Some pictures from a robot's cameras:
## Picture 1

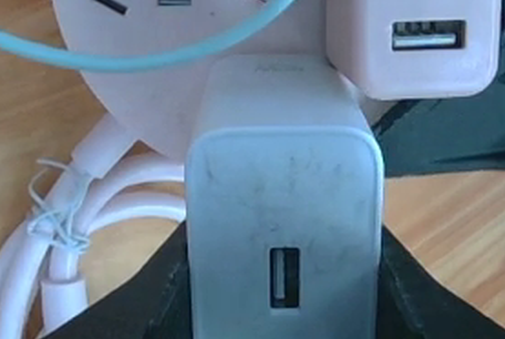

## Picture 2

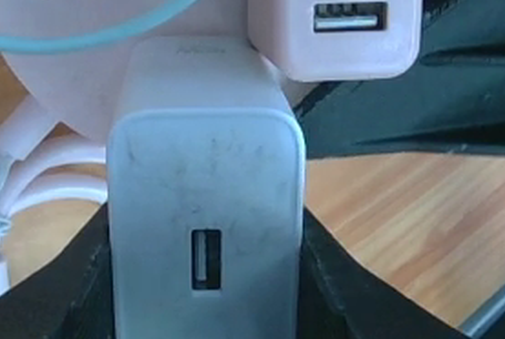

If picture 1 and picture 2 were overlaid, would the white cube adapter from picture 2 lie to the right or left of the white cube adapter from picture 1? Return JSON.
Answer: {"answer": "left"}
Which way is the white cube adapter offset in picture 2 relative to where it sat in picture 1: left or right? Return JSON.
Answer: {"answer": "left"}
